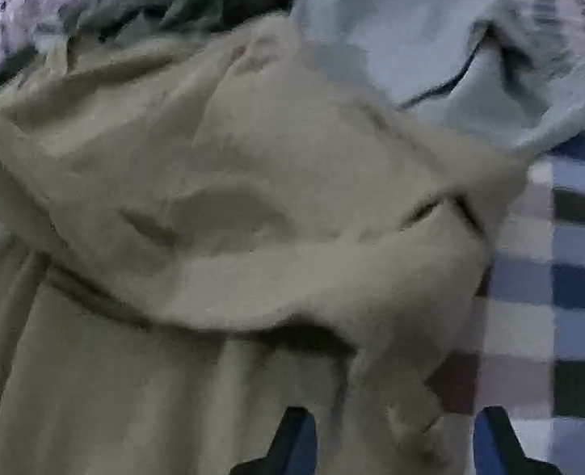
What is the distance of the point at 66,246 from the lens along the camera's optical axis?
0.633 ft

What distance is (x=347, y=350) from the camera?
0.536 ft

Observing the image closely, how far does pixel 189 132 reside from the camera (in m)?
0.244

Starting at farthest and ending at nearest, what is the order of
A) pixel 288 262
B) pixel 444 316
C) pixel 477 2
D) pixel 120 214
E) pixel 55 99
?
pixel 55 99 > pixel 477 2 > pixel 120 214 > pixel 288 262 > pixel 444 316

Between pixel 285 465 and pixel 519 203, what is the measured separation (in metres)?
0.167

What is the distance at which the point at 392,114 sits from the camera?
0.194 m

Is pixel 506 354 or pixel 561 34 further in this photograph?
pixel 561 34

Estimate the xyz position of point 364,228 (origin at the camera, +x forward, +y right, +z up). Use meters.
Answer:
(0.168, 0.024, 0.003)

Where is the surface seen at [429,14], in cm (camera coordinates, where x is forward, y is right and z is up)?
(30.5, 8.5, 15.3)

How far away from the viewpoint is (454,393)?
148 millimetres

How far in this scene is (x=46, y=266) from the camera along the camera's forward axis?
8.03 inches

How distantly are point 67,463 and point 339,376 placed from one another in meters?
0.102

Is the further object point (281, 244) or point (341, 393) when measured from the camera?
point (281, 244)

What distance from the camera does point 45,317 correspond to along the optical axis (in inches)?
7.21

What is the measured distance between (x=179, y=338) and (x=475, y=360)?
0.107 meters

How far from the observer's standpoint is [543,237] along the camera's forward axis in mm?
188

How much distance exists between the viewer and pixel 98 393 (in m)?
0.168

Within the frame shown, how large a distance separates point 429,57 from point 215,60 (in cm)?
12.7

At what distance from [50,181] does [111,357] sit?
0.079 metres

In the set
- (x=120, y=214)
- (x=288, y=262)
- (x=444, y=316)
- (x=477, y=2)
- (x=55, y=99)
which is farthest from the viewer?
(x=55, y=99)

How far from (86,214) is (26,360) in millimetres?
63

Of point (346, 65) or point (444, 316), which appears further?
point (346, 65)

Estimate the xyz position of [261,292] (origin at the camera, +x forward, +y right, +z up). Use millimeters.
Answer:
(171, -11, -18)
